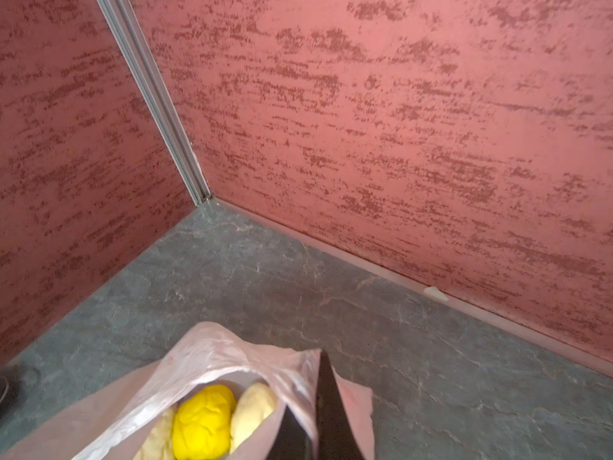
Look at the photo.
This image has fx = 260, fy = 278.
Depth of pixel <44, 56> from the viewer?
377 mm
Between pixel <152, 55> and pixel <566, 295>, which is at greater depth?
Pixel <152, 55>
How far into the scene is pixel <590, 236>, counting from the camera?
259 mm
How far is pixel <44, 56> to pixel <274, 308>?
489 mm
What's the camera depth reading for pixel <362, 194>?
392 mm
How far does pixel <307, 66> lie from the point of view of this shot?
312 mm
